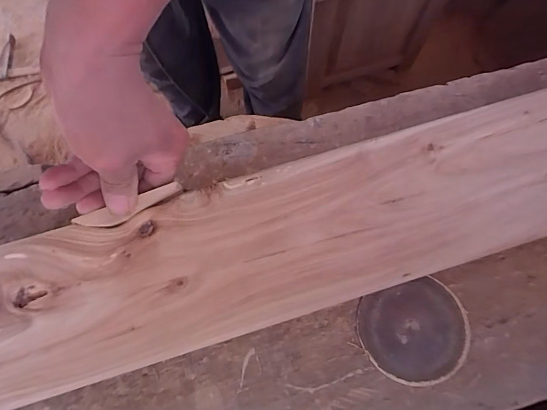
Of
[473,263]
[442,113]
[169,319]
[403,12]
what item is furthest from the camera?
[403,12]

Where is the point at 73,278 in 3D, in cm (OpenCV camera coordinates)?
(-15.0, 5.5, 27.5)

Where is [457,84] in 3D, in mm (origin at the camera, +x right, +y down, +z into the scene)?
(205, -134, 407)

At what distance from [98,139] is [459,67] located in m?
1.50

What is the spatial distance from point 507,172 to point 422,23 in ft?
3.00

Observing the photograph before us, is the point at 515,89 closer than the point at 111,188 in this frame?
No

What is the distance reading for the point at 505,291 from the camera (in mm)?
333

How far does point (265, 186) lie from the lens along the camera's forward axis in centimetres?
29.6

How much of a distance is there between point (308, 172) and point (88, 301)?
195mm

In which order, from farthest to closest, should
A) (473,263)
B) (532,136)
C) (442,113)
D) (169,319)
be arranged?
1. (442,113)
2. (473,263)
3. (532,136)
4. (169,319)

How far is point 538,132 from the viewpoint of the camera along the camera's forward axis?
1.028 feet

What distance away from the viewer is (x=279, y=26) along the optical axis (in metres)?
0.53

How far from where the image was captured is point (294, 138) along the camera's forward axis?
0.39 metres

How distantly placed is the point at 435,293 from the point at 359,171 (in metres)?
0.13

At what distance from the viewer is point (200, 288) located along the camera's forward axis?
0.27m

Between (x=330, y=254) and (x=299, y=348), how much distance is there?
9.9 centimetres

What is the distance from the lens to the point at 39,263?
278mm

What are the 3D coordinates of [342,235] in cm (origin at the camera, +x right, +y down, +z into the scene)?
(5.4, 2.4, 28.8)

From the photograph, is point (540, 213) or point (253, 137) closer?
point (540, 213)

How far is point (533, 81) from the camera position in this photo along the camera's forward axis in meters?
0.41

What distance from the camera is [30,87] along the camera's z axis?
121.8cm

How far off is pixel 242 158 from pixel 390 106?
0.564 ft
